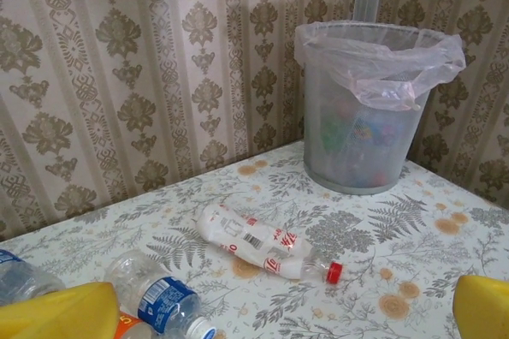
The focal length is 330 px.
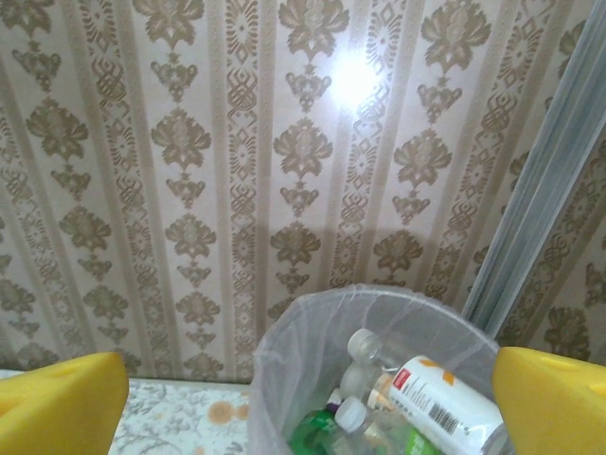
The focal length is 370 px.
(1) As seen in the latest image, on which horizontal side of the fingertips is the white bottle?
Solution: right
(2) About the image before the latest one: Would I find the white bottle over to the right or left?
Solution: left
